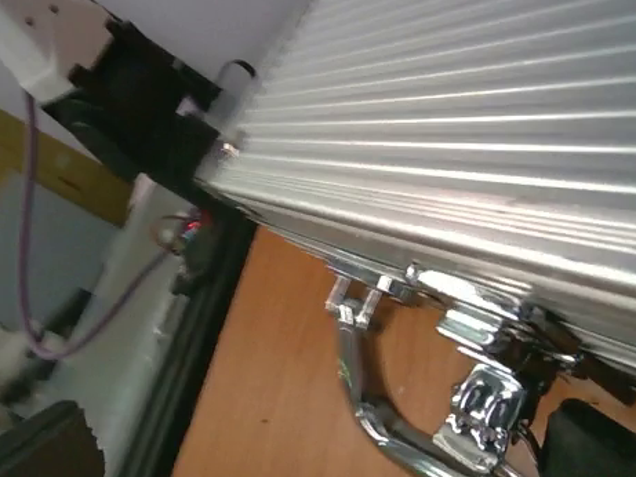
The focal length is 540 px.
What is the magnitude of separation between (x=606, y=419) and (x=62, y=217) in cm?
324.2

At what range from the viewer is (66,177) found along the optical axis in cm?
300.1

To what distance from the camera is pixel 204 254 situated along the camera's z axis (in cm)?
39.4

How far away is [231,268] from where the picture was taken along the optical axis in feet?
1.201

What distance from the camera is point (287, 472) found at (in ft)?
0.643

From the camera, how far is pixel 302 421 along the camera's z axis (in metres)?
0.204

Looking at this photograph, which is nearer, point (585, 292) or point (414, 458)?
point (585, 292)

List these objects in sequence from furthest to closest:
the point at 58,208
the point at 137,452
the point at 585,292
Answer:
the point at 58,208 > the point at 137,452 > the point at 585,292

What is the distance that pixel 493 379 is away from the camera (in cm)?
9.8

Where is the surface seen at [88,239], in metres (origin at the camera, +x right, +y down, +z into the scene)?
(-1.290, 0.004, 3.011)

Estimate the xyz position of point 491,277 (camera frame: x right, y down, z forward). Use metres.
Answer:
(0.028, 0.006, 0.088)

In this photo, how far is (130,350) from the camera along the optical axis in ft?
1.510

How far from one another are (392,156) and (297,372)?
0.455 ft

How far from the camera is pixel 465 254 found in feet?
0.284

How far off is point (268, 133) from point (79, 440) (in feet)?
0.334

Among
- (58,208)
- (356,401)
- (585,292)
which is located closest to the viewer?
(585,292)

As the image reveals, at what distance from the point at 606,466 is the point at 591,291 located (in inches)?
0.93

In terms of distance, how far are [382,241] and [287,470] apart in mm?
124

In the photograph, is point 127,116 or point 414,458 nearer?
point 414,458

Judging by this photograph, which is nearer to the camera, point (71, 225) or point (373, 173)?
point (373, 173)

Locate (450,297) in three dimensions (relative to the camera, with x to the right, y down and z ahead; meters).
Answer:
(0.024, 0.011, 0.099)

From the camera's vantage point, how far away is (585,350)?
0.093 m

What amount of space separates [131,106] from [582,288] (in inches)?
14.35
